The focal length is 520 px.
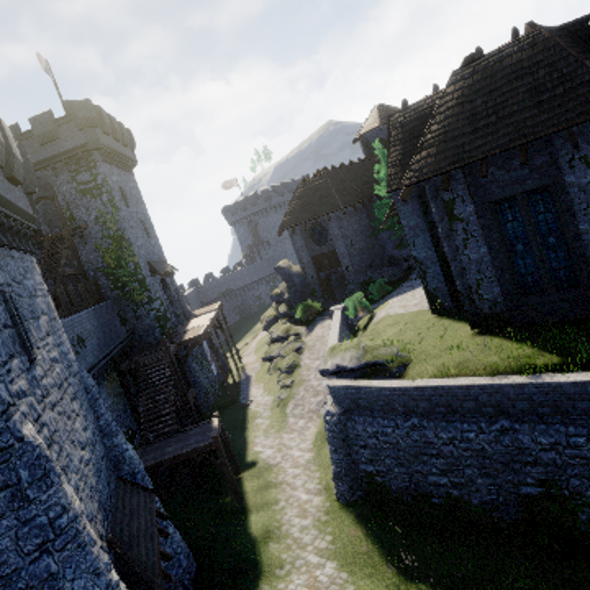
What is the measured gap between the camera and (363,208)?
4262cm

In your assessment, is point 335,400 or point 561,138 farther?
point 335,400

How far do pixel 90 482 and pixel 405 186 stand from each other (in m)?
14.2

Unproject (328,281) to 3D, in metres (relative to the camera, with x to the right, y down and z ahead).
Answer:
(2.60, -1.15, 44.06)

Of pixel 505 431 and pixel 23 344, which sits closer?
pixel 23 344

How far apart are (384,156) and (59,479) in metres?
35.7

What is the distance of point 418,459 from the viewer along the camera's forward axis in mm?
17015

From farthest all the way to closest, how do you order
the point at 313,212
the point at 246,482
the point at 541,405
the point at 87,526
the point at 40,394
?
1. the point at 313,212
2. the point at 246,482
3. the point at 541,405
4. the point at 40,394
5. the point at 87,526

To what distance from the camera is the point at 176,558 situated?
1828cm

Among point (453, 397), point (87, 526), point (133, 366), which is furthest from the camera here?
point (133, 366)

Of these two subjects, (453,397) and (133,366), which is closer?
(453,397)

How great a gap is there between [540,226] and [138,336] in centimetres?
2676

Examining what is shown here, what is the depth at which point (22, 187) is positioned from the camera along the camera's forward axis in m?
17.5

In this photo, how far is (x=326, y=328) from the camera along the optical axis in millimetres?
39275

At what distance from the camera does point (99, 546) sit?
10.4m

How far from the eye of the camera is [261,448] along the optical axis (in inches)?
1093

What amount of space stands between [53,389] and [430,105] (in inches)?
733

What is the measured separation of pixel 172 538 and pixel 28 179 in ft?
45.9

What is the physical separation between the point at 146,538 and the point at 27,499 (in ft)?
19.0

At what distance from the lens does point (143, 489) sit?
17144mm

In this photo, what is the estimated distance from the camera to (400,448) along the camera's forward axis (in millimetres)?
17391

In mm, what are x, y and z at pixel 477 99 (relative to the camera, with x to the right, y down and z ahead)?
(6004, -6538, 18187)

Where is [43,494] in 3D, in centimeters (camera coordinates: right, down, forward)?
(-473, 373, 940)
